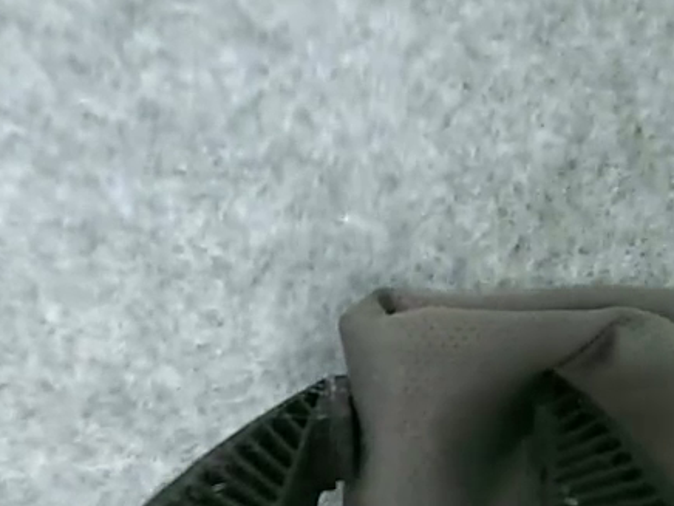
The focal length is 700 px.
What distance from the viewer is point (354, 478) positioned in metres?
0.114

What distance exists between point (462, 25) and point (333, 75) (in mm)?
22

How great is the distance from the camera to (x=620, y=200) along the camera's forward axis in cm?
11.6

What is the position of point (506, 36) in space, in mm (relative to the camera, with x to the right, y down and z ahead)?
(27, -34, 112)

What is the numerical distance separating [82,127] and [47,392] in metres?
0.042

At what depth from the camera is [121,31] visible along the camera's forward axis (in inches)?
4.27

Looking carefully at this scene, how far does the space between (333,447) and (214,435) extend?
0.020 meters

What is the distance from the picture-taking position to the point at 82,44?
0.108 meters

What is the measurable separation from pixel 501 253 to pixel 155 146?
0.189ft

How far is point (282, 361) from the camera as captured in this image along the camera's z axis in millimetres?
116

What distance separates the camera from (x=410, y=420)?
0.109 meters

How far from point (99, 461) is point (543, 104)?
3.65 inches

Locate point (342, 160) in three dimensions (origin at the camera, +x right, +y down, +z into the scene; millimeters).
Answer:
(1, -15, 113)

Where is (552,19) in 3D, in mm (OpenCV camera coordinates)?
(34, -37, 112)

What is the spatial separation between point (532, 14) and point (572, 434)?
0.215 feet

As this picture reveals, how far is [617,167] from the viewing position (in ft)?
0.379

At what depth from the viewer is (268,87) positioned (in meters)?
0.111

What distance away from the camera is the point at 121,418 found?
11.6 centimetres
